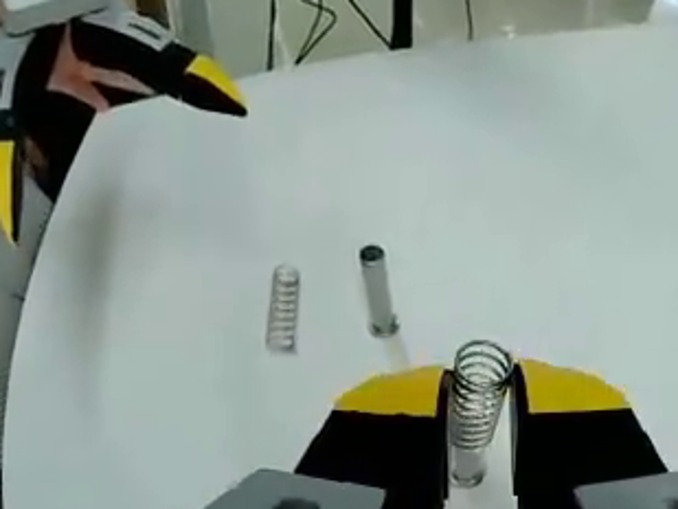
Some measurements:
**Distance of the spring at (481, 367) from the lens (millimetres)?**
About 123 millimetres.

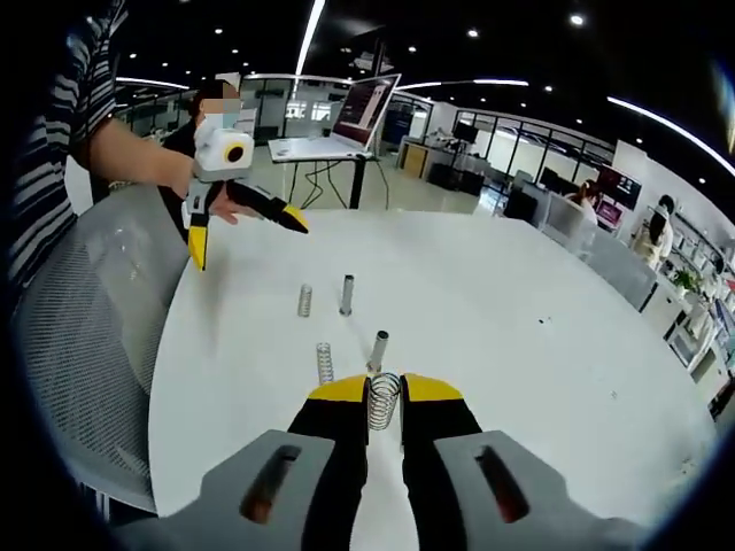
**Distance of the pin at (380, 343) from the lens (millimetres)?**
About 223 millimetres.

